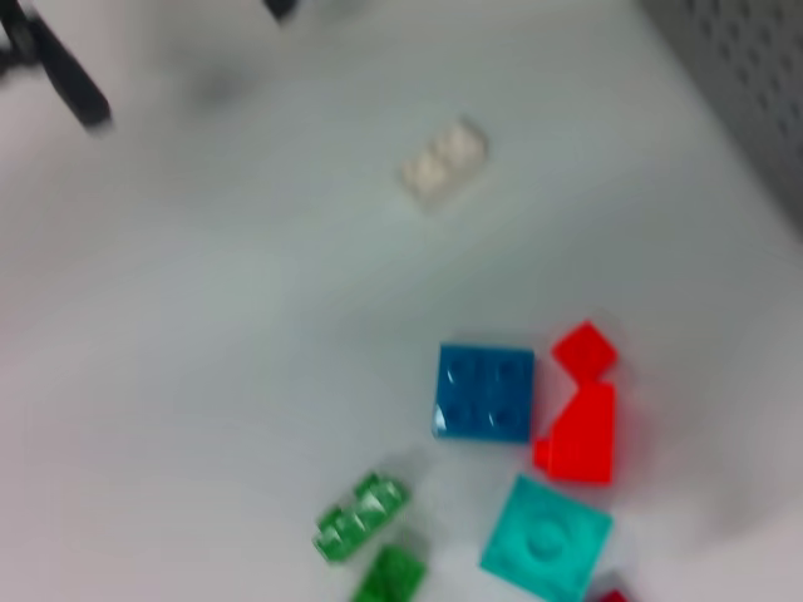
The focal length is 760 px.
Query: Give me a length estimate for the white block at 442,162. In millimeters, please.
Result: 37 mm
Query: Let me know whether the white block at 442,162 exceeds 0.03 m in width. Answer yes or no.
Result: No
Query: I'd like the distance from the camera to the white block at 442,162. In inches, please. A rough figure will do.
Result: 11 in
